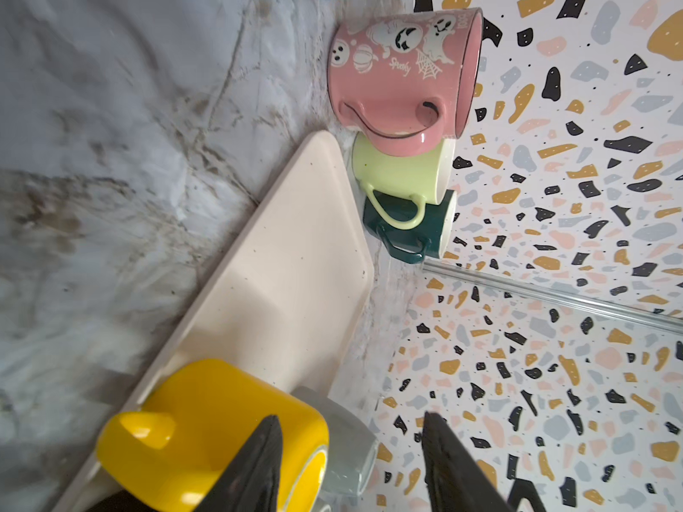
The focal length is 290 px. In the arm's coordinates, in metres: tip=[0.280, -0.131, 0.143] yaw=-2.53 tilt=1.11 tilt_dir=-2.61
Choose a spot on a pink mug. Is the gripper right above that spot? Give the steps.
Pink mug: at (404, 62)
Going straight down, the gripper lands at: (108, 311)
Error right in the picture ≈ 0.210 m
Error up in the picture ≈ 0.106 m
Picture right, in the arm's axes = (cos(yaw), sin(yaw)) = (cos(-2.53), sin(-2.53)) = (-0.819, -0.574)
Picture up, in the arm's axes = (-sin(yaw), cos(yaw)) = (0.574, -0.819)
Move = error right · picture right + error up · picture up = 0.210 · (-0.819, -0.574) + 0.106 · (0.574, -0.819) = (-0.111, -0.207) m
New position = tip + move = (0.280, -0.131) + (-0.111, -0.207) = (0.169, -0.338) m
Distance to move = √((-0.111)² + (-0.207)²) = 0.235 m
Lined up (within 0.02 m)? 0.235 ≥ 0.02, so no
